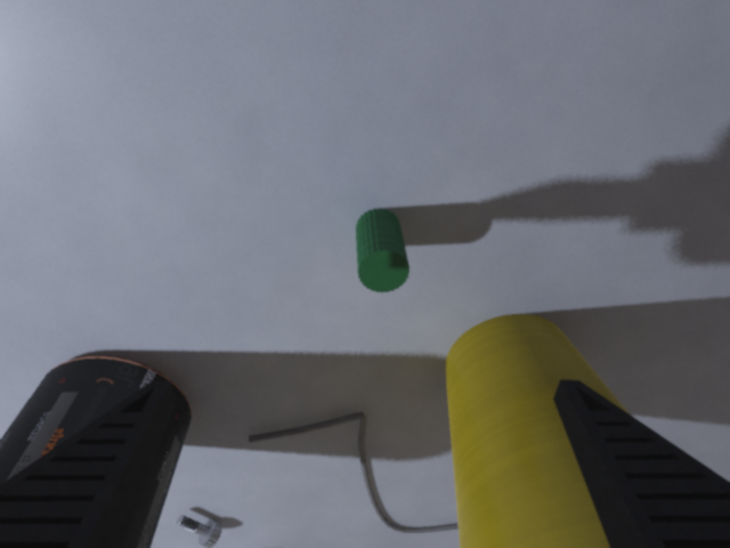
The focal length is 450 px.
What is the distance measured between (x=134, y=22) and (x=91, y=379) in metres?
0.133

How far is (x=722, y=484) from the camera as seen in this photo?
3.06 inches

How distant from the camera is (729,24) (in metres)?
0.131

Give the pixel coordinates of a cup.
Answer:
(518,437)

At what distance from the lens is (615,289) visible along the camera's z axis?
18.7cm

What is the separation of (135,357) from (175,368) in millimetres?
17

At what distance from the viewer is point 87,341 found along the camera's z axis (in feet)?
0.628

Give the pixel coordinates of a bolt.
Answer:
[204, 530]

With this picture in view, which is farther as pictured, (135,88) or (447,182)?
(447,182)

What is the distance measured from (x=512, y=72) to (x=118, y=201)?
13.5 centimetres

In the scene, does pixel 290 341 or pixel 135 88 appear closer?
pixel 135 88

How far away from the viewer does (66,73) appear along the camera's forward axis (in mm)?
131

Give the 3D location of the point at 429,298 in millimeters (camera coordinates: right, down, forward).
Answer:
(26, 10, 186)

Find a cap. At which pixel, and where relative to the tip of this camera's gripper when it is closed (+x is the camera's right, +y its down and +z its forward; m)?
(381, 251), offset (0.005, -0.033, 0.037)

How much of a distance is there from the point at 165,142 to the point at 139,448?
0.319 ft

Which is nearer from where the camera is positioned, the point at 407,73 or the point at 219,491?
the point at 407,73

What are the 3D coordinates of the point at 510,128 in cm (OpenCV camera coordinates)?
(4.7, -4.7, 14.6)

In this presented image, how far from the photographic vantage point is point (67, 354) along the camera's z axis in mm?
195

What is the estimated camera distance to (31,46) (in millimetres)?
127

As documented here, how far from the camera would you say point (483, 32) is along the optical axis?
0.130 meters
